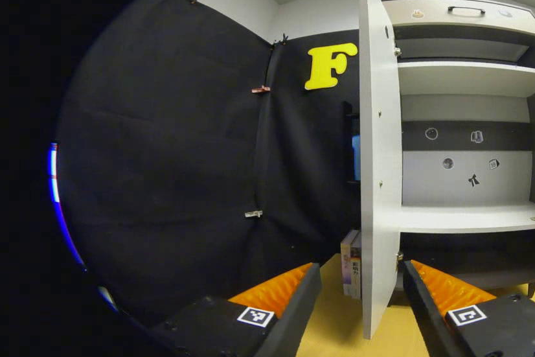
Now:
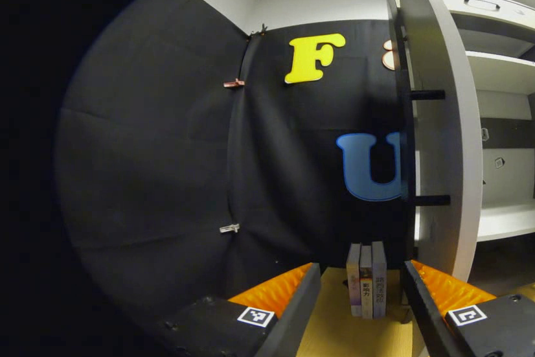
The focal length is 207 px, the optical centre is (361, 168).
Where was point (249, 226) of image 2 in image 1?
[270, 213]
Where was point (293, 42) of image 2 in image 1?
[311, 51]
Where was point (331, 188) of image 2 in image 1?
[344, 183]
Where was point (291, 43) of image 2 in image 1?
[310, 52]
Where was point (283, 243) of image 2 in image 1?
[299, 229]
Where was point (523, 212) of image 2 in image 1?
[508, 213]
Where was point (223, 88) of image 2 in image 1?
[251, 94]
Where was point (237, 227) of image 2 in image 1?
[260, 213]
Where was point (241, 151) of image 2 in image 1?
[267, 149]
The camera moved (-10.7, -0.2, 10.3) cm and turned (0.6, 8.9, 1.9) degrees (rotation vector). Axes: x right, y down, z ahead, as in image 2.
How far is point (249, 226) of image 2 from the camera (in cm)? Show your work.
Match in image 1: (270, 213)
Lens distortion: too large to triangulate
Depth by eye: about 82.3 cm
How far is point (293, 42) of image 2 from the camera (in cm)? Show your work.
Match in image 1: (311, 51)
Lens distortion: too large to triangulate
Depth by eye: about 80.9 cm
